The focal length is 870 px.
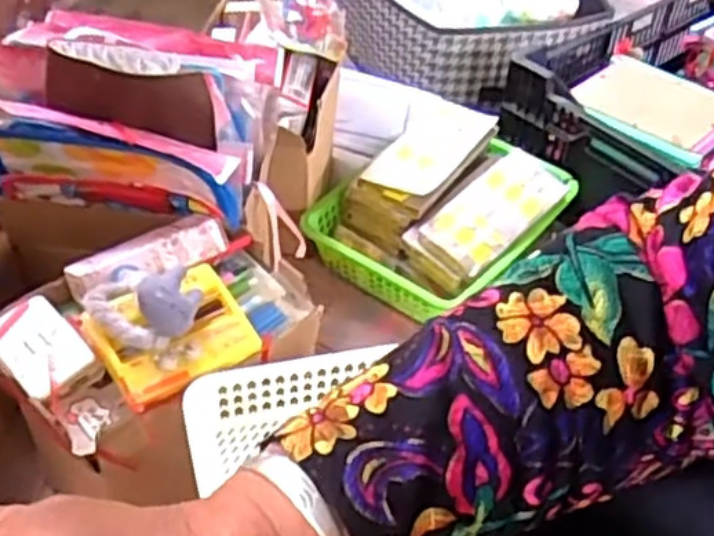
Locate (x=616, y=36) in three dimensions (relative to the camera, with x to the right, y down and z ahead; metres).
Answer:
(0.387, -0.339, 1.313)

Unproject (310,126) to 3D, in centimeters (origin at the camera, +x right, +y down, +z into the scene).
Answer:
(-5.4, -16.8, 108.5)

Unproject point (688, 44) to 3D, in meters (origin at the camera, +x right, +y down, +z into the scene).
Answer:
(0.521, -0.345, 1.379)

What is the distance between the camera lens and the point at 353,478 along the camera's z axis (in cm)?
27.2

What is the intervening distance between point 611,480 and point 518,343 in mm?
66

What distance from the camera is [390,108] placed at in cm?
131.7

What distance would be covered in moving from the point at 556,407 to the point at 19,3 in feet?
4.64

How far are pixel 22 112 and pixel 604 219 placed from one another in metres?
0.58

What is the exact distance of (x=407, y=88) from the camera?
4.261 feet

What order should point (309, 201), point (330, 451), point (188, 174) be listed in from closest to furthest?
1. point (330, 451)
2. point (188, 174)
3. point (309, 201)

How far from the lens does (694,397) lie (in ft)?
1.07

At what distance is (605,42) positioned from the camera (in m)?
1.30

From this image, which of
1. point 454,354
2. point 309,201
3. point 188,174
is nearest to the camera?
point 454,354

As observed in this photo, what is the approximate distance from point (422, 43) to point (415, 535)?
1.06 m

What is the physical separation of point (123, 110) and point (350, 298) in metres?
0.42

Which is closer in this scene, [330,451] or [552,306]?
[330,451]

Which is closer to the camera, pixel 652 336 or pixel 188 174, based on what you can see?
pixel 652 336

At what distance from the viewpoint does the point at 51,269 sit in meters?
0.91

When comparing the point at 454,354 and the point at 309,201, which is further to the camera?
the point at 309,201

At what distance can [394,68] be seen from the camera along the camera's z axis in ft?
4.25

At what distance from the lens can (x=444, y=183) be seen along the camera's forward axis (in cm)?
107.8

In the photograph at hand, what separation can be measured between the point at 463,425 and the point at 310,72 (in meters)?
0.83

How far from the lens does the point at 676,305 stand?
316 mm
